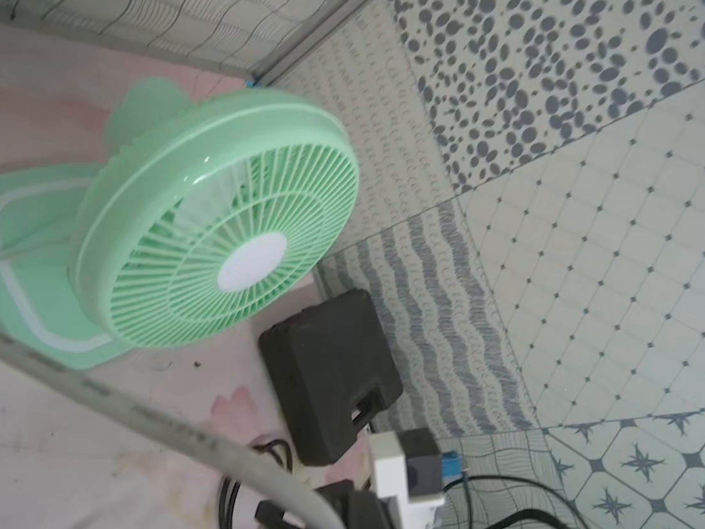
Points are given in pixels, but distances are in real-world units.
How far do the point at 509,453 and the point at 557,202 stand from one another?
37.7cm

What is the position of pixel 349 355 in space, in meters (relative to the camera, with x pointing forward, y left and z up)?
(0.654, 0.006, -0.131)

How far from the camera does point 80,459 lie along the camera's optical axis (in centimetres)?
39.3

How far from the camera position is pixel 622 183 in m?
0.547

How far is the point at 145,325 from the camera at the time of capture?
0.296 m

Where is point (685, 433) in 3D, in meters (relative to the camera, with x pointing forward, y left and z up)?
(0.551, -0.426, -0.203)

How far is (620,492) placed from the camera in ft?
1.985

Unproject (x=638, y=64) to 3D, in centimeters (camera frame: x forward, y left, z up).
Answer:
(52.1, -34.0, 22.2)

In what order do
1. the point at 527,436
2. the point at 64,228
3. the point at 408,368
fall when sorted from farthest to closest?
the point at 408,368 > the point at 527,436 > the point at 64,228

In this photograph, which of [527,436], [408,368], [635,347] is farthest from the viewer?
[408,368]

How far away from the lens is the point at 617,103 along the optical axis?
538 millimetres

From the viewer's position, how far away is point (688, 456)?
554 mm

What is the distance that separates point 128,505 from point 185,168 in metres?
0.357

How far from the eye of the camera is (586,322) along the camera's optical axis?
0.592 metres

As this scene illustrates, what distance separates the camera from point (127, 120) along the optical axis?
330 millimetres

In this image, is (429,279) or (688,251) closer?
(688,251)

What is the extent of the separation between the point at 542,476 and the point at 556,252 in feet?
1.084

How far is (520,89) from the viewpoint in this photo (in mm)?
594

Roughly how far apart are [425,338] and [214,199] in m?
0.550

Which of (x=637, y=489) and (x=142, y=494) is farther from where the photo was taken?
(x=637, y=489)

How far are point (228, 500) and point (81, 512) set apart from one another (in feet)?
0.519

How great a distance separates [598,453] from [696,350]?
0.619 feet

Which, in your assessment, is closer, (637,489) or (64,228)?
(64,228)
